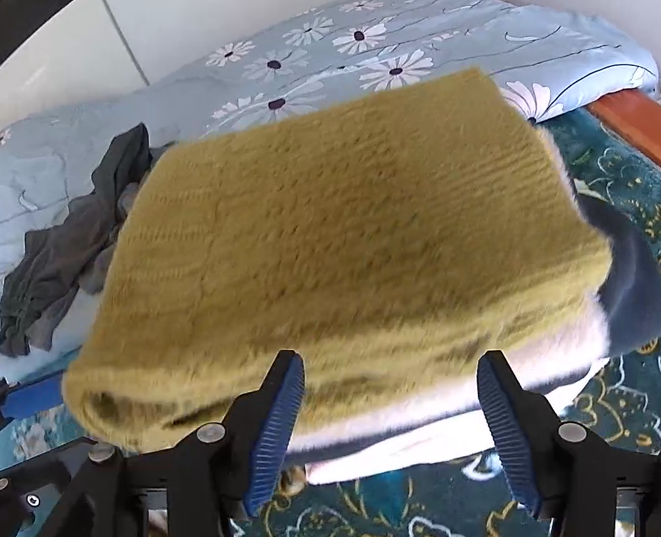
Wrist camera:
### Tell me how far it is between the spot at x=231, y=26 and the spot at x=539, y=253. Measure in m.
Estimated: 1.662 m.

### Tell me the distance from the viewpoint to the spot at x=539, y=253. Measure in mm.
It's roughly 139 mm from the lens.

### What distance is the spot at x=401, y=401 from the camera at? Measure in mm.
194 mm, roughly.

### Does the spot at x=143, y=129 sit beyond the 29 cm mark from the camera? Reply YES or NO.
YES.

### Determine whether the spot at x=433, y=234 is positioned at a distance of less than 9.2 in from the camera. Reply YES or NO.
YES.

